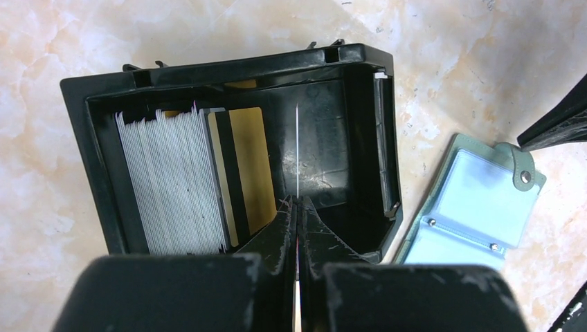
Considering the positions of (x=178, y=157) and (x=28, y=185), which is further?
(x=28, y=185)

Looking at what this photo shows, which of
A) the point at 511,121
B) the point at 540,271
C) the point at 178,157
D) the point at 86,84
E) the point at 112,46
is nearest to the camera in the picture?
the point at 86,84

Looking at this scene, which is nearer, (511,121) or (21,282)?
(21,282)

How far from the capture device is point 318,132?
0.227 metres

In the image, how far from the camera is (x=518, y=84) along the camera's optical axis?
0.820ft

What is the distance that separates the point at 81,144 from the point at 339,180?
0.549 feet

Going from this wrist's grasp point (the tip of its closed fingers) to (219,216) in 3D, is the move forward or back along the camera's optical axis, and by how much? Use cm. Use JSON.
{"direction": "forward", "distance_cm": 2.5}

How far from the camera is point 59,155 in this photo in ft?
0.676

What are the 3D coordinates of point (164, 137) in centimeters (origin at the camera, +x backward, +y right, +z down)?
(-16.3, -7.3, -1.6)

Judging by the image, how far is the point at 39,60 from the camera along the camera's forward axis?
194 millimetres

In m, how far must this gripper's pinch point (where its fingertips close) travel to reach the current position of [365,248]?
0.060

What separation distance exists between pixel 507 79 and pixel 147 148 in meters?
0.278

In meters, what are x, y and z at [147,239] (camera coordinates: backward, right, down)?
(-0.170, -0.087, 0.042)

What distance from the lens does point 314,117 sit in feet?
0.737

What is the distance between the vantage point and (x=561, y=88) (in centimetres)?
25.8

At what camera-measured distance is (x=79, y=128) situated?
13.8 centimetres

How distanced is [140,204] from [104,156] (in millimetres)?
34

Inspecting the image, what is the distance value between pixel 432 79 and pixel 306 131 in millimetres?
110

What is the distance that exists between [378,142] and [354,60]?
0.213 feet

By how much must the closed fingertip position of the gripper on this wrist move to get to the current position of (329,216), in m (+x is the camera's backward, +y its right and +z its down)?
(-0.079, 0.024, 0.019)

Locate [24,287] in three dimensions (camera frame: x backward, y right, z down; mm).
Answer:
(-219, -202, 90)

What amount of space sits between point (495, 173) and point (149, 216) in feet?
0.879

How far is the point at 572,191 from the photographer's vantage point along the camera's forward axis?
0.922 ft

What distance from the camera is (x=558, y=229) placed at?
287 mm

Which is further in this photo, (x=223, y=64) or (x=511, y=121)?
(x=511, y=121)

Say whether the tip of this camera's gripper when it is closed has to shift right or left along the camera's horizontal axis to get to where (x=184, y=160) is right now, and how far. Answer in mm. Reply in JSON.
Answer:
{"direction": "left", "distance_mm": 64}

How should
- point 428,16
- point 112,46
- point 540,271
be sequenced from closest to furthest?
point 112,46, point 428,16, point 540,271
